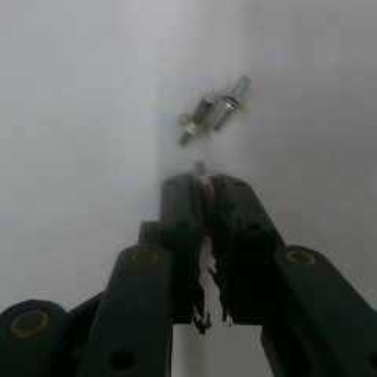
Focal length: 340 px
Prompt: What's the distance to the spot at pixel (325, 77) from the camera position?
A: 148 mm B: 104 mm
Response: B

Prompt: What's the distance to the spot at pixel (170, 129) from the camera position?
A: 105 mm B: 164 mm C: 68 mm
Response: A

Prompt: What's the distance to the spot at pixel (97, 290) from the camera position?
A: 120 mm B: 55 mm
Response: A

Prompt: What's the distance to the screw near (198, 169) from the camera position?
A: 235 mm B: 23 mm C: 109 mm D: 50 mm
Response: C

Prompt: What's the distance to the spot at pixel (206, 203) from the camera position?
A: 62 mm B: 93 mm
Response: B

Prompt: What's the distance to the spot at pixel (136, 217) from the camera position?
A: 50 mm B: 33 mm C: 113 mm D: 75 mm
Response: C

